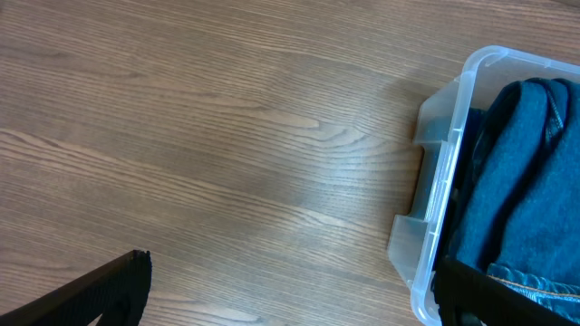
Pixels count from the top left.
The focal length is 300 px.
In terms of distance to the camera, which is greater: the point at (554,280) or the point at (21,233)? the point at (21,233)
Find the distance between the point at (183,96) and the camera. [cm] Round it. about 41 centimeters
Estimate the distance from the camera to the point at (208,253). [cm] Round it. about 41 centimeters
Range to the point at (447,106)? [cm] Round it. about 31 centimeters
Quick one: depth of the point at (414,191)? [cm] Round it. about 41 centimeters
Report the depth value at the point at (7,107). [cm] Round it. about 42 centimeters
